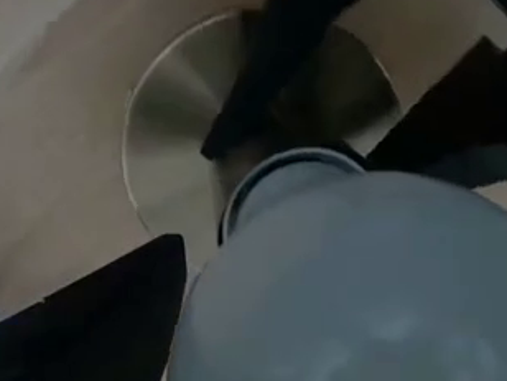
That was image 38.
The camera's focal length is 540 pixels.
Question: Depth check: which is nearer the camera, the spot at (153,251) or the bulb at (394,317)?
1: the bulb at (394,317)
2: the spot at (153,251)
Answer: 1

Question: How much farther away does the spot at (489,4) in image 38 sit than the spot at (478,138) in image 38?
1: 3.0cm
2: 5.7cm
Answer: 2

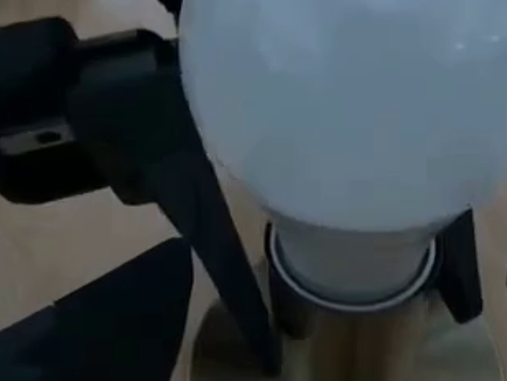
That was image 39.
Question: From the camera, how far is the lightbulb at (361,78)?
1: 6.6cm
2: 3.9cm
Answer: 1

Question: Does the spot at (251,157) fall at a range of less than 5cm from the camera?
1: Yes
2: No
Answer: 2

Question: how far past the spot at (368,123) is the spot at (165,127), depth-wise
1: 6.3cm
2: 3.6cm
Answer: 1

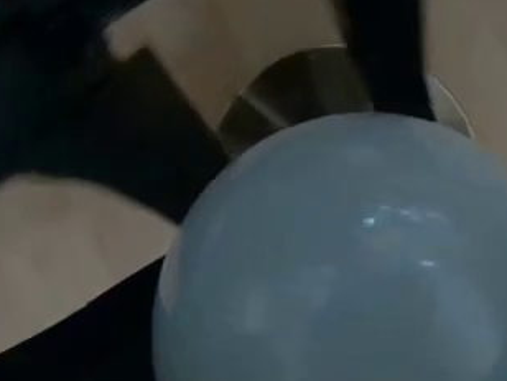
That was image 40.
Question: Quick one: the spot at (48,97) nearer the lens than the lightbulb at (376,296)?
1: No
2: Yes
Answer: 1

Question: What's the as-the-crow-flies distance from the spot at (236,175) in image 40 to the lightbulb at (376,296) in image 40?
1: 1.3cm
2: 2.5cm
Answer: 2

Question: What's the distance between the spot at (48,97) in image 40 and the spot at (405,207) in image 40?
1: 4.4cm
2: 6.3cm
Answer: 2

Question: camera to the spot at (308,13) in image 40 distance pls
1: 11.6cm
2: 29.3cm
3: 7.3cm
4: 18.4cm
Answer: 4

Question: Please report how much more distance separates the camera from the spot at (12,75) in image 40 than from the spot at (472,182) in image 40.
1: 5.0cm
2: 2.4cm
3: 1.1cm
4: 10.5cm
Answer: 2

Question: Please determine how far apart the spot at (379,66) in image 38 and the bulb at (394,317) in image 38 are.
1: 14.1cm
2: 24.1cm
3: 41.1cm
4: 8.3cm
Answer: 1

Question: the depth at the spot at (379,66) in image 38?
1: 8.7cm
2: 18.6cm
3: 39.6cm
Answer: 2

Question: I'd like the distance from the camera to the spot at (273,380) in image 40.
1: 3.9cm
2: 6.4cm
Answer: 2

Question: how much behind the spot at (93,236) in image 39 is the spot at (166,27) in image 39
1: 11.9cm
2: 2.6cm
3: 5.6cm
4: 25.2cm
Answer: 1

